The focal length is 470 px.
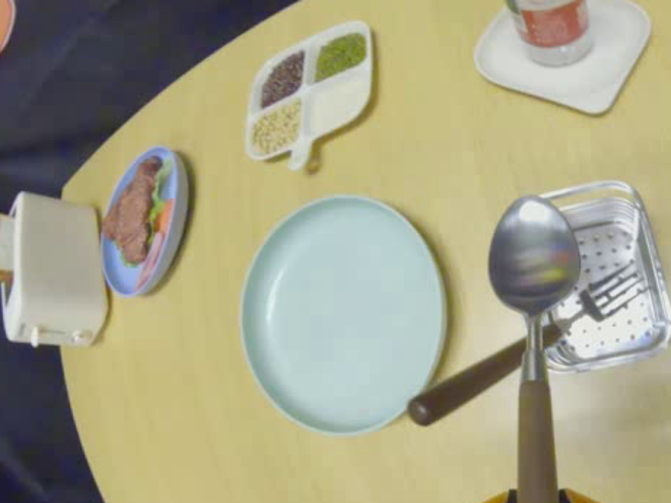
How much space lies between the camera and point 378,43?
1.540 feet

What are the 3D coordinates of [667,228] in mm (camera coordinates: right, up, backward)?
(223, 23, -263)

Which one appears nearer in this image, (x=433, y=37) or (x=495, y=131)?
(x=495, y=131)

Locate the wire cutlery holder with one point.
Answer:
(614,274)

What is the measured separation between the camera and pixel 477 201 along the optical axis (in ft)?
1.154

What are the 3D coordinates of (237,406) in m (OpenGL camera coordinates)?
(-0.113, -0.166, -0.447)

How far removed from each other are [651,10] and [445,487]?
0.504 meters

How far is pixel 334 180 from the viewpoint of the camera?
1.450 feet

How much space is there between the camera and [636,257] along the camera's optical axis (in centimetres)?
26.6

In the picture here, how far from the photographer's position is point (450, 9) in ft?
1.409

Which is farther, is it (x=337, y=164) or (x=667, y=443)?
(x=337, y=164)

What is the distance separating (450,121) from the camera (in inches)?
15.26

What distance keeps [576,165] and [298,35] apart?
422 mm

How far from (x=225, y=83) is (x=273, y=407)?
1.549 ft

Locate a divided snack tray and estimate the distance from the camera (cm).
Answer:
(312,91), 47.9 cm

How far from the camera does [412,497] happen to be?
32.3cm

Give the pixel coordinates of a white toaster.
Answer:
(50, 268)

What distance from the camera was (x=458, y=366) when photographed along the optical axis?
32.6cm

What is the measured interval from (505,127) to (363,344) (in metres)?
0.232

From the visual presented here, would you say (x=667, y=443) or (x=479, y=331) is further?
(x=479, y=331)

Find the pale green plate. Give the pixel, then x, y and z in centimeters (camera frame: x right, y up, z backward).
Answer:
(340, 312), at (0.3, -5.7, -39.3)

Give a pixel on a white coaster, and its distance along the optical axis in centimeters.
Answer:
(597,80), 31.3 centimeters

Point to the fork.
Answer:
(501, 365)
